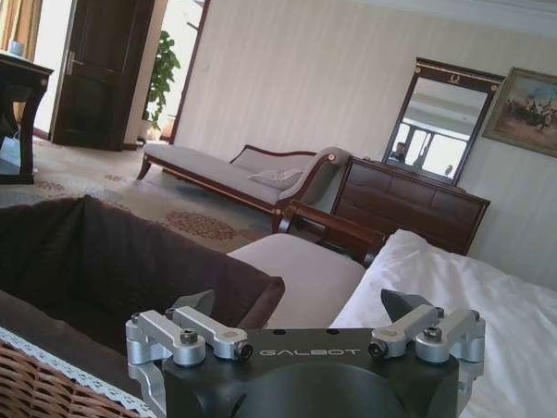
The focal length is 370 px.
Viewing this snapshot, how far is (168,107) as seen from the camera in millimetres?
4915

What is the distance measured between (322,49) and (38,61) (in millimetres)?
2937

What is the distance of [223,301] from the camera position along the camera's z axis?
613mm

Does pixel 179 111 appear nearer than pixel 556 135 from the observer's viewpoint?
No

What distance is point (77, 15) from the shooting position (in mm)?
3535

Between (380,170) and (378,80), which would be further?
(378,80)

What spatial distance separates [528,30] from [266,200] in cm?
257.8

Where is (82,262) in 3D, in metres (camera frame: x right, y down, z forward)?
(-0.363, 0.099, 0.672)

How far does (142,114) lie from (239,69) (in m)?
1.763

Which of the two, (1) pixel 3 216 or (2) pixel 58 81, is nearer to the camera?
(1) pixel 3 216

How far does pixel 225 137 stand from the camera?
4009 millimetres

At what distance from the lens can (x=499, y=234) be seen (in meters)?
3.207

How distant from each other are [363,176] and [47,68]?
7.889 ft

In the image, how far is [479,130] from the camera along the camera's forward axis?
3171 millimetres

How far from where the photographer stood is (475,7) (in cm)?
310.6

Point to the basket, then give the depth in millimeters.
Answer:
(83, 255), 670 millimeters

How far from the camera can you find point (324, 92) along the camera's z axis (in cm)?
361.2

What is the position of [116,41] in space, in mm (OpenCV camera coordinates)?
(-1778, -1839, 3990)
